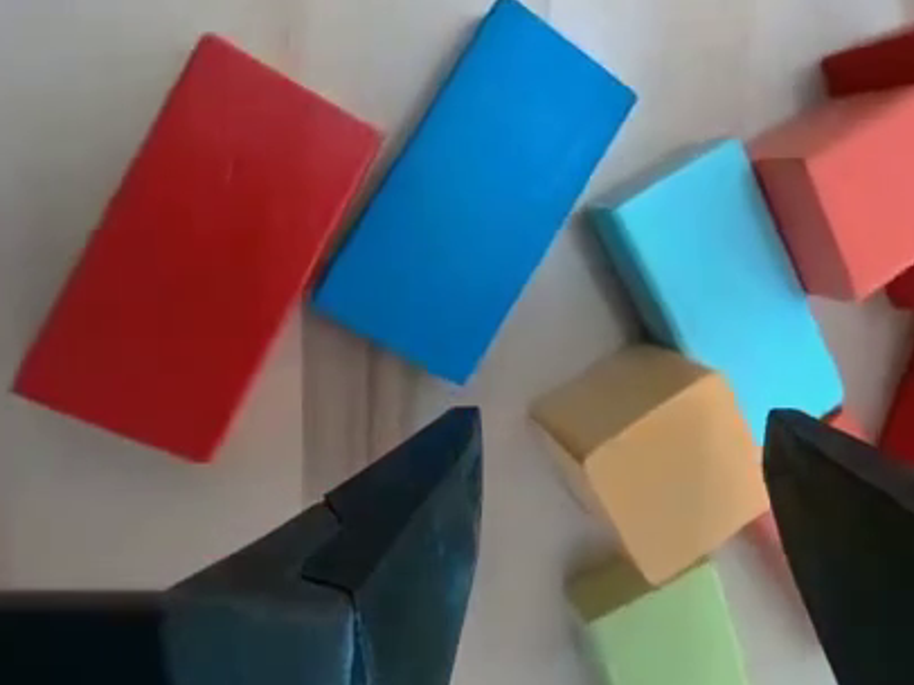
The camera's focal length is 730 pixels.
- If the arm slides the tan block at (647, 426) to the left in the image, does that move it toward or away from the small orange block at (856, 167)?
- Away from
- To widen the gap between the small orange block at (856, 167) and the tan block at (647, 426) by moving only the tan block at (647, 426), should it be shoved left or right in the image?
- Left
